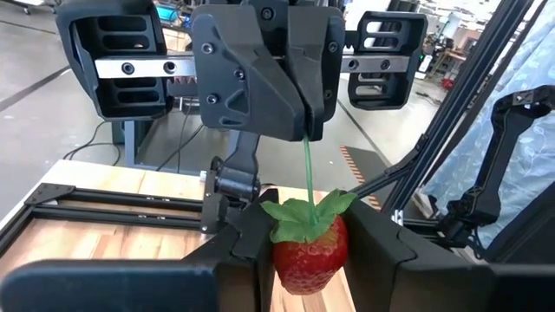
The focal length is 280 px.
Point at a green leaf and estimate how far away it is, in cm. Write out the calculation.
Pixel: (291, 211)
Edges: (265, 211), (308, 211)
Span in the image = 308 - 265 = 43 px
Real span ≈ 1.4 cm
Depth = focal length * real span / span in the image = 280 * 1.4 / 43 = 9.1 cm
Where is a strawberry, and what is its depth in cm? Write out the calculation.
Pixel: (309, 237)
Edges: (309, 203), (323, 287)
Span in the image = sqrt((323 - 309)^2 + (287 - 203)^2) = 85 px
Real span ≈ 2.6 cm
Depth = focal length * real span / span in the image = 280 * 2.6 / 85 = 8.6 cm
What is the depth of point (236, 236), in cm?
6.9
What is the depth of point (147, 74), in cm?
14.5
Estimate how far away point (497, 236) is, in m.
1.966
